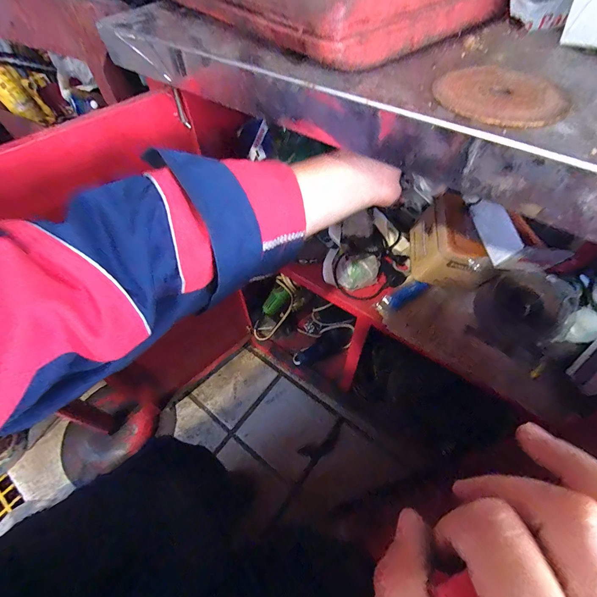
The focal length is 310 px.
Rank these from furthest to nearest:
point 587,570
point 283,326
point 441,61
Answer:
point 283,326 → point 441,61 → point 587,570

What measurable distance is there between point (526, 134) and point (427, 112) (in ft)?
0.199

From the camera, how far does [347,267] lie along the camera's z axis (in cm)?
50.7

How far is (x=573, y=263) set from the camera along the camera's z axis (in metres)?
0.431

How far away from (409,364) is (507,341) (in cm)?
32.2

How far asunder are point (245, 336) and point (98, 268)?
715 mm

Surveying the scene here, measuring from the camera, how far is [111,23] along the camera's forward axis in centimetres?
32.2

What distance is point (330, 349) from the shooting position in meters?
0.876

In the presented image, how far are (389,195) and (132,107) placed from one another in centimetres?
31.4

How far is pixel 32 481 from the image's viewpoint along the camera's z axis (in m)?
0.815

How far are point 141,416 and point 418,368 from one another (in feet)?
2.388

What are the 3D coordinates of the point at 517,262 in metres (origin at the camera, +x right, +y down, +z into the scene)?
(0.283, -0.046, 0.400)

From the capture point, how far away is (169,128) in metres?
0.418

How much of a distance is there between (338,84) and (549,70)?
163mm

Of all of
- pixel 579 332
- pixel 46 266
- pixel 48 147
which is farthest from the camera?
pixel 579 332

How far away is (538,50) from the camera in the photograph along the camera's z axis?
0.266 meters

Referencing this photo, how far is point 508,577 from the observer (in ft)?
0.353

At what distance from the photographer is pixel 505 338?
0.435 metres

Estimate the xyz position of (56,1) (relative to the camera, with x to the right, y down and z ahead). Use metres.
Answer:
(-0.289, -0.354, 0.371)

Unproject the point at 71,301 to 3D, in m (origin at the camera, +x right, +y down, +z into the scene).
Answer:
(-0.142, 0.002, 0.194)

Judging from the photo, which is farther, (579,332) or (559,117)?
(579,332)

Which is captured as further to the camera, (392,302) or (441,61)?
(392,302)

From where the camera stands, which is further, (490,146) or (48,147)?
(48,147)
